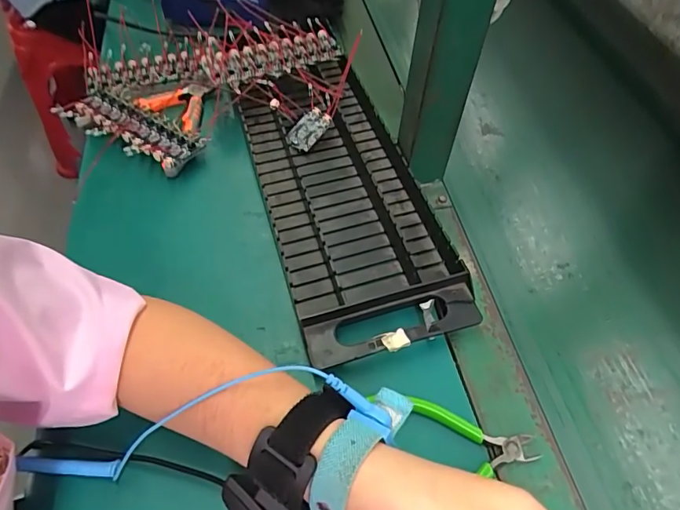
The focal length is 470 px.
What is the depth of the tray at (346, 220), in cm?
44.2
